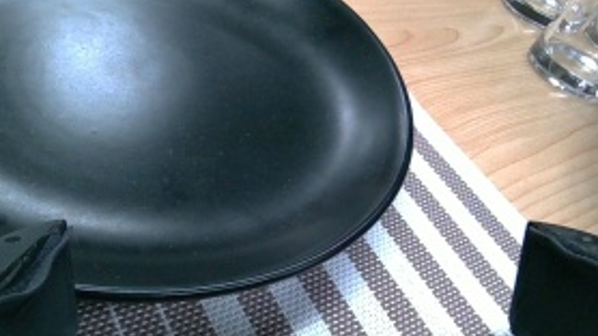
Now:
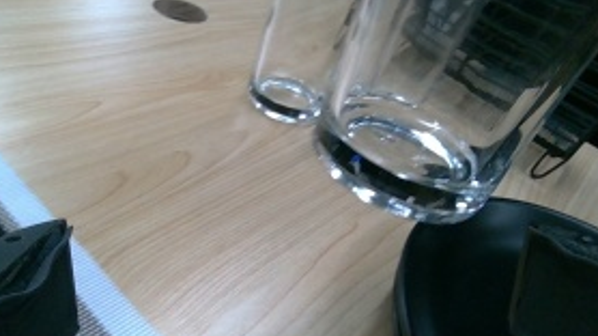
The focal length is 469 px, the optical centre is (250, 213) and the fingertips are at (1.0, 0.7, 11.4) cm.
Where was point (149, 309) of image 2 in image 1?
[443, 123]
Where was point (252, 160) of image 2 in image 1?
[510, 49]
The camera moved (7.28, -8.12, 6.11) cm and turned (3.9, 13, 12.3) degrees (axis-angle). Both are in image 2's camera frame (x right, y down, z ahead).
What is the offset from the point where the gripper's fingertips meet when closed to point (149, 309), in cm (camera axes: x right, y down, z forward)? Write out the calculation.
In image 1: (443, 123)
Lens distortion: small
Without the rotation = (443, 123) rotated by (-3.9, -13, -12.3) degrees = (308, 135)
Shift in y = 135 − 309 = -174 px
Pixels from centre = 135 − 213 = -78 px
Depth = (focal length × move down − pixels from centre × move ahead) ÷ shift = (469 × (-8.12) − (-78) × 6.11) ÷ (-174) = (-3808.28 − (-476.58)) ÷ (-174) = -3331.7 ÷ (-174) = 19.1 cm
Right of the camera = (x − centre x) × depth ÷ focal length = (149 − 250) × 19.1 ÷ 469 = -4.1 cm
Down from the camera = (y − centre y) × depth ÷ focal length = (309 − 213) × 19.1 ÷ 469 = 3.9 cm
From the fingertips = (right, down, depth) − fingertips = (-4.1, 3.9, 19.1) − (1.0, 0.7, 11.4) = (-5.1, 3.2, 7.7) cm
Would closing now pinch that exact spot? no
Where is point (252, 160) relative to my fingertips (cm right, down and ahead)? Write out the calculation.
In image 1: (510, 49)
Lens distortion: small
Without the rotation = (510, 49) rotated by (-3.9, -13, -12.3) degrees = (349, 60)
Shift in y = 60 − 160 = -100 px
Pixels from centre = 60 − 213 = -153 px
Depth = (focal length × move down − pixels from centre × move ahead) ÷ shift = (469 × (-8.12) − (-153) × 6.11) ÷ (-100) = (-3808.28 − (-934.83)) ÷ (-100) = -2873.45 ÷ (-100) = 28.7 cm
Right of the camera = (x − centre x) × depth ÷ focal length = (252 − 250) × 28.7 ÷ 469 = 0.1 cm
Down from the camera = (y − centre y) × depth ÷ focal length = (160 − 213) × 28.7 ÷ 469 = -3.2 cm
From the fingertips = (right, down, depth) − fingertips = (0.1, -3.2, 28.7) − (1.0, 0.7, 11.4) = (-0.9, -3.9, 17.3) cm
Would closing now pinch that exact spot? no
